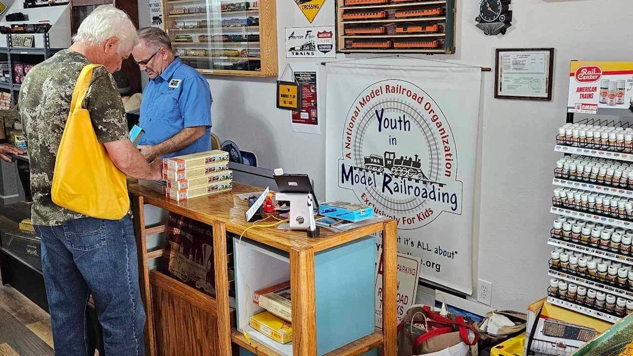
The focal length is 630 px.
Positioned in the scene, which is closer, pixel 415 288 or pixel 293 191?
pixel 293 191

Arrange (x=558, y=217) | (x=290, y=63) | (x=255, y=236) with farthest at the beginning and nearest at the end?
(x=290, y=63)
(x=558, y=217)
(x=255, y=236)

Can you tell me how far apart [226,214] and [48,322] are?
2.05 meters

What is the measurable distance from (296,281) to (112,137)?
0.92 metres

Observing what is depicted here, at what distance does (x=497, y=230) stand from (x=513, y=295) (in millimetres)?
357

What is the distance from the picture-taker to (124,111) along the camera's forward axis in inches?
98.1

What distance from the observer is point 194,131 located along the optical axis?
11.6 ft

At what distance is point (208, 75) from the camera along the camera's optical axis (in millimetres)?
4992

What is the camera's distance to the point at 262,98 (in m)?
4.63

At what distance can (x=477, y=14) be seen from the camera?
3.20m

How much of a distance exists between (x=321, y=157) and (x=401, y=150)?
76cm

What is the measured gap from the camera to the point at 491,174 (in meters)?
3.28

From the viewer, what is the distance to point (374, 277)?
254 centimetres

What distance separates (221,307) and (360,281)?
0.59 meters

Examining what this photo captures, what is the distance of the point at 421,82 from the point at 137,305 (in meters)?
1.91

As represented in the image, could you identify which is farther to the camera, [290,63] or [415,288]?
[290,63]

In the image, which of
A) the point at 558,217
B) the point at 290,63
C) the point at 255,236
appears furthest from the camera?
the point at 290,63

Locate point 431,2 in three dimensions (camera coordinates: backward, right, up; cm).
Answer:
(-331, 61, 93)

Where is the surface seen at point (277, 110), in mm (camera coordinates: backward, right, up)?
(-4526, -276, 485)

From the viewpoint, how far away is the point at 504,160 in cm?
320

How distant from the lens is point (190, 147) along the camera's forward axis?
3.60m

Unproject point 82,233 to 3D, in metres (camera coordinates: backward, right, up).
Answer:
(-2.57, -0.95, -0.23)

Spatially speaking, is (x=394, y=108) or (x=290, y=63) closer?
(x=394, y=108)
